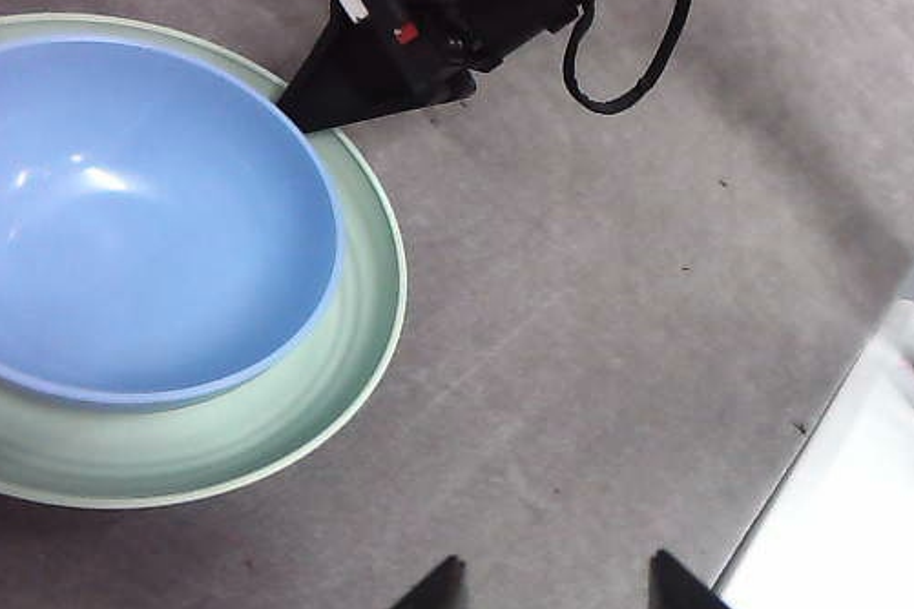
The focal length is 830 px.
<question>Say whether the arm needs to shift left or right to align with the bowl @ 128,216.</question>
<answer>From what I can see, left.</answer>
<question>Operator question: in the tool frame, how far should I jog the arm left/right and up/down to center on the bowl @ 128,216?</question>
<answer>It's 16.1cm to the left and 2.0cm up in the gripper's frame.</answer>
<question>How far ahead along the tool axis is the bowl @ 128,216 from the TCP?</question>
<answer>20.5cm.</answer>
